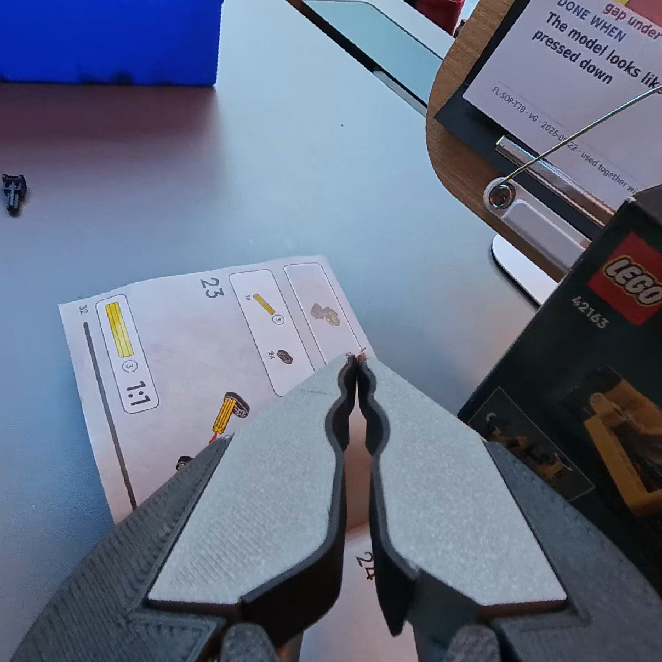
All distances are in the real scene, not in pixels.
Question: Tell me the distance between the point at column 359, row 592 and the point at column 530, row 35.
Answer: roughly 0.247 m

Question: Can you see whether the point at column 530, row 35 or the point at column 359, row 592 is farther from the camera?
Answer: the point at column 530, row 35

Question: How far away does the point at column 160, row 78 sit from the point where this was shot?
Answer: roughly 0.347 m

